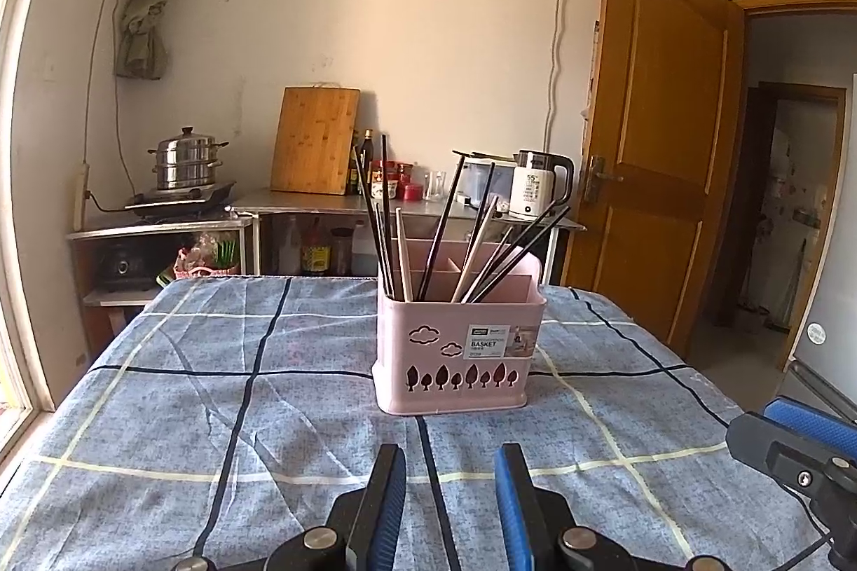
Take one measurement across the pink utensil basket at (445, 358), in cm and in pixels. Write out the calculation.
Physical size ≈ 14.6 cm
Opposite edges: (378, 324), (537, 336)
Size in the image = √((537 - 378)² + (336 - 324)²) = 159 px
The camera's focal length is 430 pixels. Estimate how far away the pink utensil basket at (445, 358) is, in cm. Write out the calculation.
Distance from the camera = focal length · physical size / size in the image = 430 · 14.6 / 159 = 39.5 cm
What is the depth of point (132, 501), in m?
0.237
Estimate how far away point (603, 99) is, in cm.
134.3
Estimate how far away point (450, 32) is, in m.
1.438
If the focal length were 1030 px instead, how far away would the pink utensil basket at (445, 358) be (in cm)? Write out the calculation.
Distance from the camera = focal length · physical size / size in the image = 1030 · 14.6 / 159 = 94.6 cm
